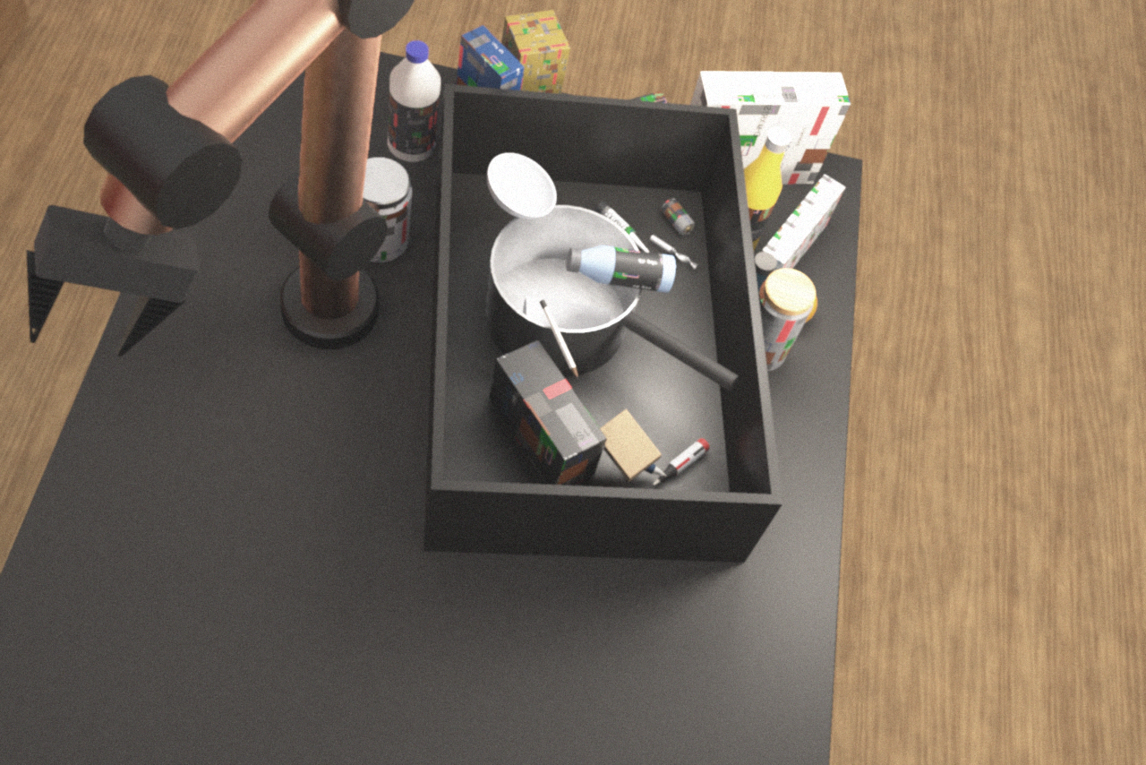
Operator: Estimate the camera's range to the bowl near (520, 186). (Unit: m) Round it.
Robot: Roughly 1.7m.
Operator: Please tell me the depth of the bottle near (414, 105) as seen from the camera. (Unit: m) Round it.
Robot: I'd estimate 1.8m.
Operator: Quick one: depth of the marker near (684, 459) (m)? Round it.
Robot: The marker near (684, 459) sits about 1.7m away.
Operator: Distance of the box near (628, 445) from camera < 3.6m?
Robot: yes
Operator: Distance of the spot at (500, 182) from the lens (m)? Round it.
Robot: 1.7m, roughly.
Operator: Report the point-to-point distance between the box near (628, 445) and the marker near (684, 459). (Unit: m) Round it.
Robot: 0.1m
